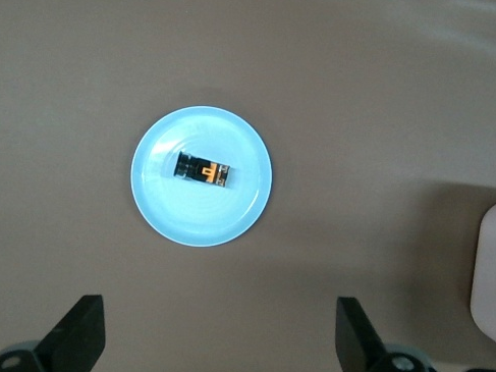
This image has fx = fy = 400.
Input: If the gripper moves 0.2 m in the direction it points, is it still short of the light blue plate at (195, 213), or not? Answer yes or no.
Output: Yes.
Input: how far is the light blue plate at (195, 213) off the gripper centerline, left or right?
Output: Left by 58 mm.
